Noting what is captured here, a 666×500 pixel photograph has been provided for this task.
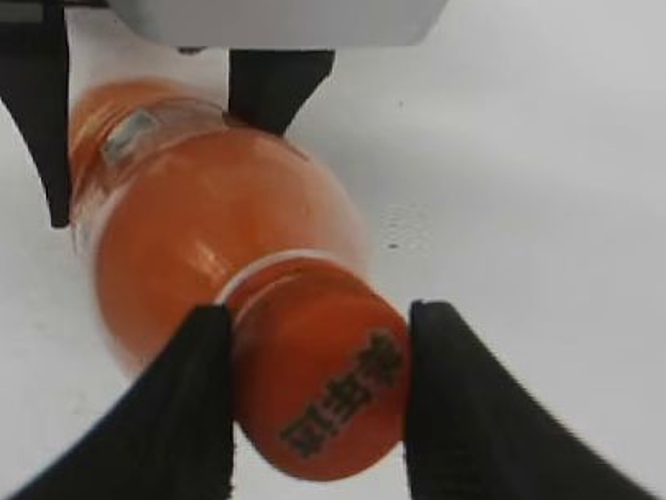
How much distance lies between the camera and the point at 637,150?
0.428 metres

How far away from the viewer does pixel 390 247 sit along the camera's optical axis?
39.3 centimetres

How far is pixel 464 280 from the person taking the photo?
41.1cm

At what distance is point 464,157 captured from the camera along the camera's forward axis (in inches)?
15.53

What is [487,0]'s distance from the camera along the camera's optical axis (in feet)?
1.240

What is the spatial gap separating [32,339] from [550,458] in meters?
0.301

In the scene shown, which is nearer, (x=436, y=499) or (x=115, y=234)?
(x=436, y=499)

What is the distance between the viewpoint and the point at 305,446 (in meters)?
0.116

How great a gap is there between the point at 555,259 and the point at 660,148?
0.273ft

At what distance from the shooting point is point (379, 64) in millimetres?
368

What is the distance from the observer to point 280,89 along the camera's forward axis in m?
0.254

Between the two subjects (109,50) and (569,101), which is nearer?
(109,50)

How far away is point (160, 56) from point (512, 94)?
6.80 inches

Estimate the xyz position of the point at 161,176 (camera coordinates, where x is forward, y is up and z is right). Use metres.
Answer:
(0.160, 0.015, -0.034)

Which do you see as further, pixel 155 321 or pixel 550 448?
pixel 155 321

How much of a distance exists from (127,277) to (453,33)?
0.266m

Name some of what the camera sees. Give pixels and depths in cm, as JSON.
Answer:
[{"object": "orange cap", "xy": [329, 387], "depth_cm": 11.6}]

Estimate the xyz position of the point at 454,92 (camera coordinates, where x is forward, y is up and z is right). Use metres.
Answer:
(0.384, 0.076, 0.059)
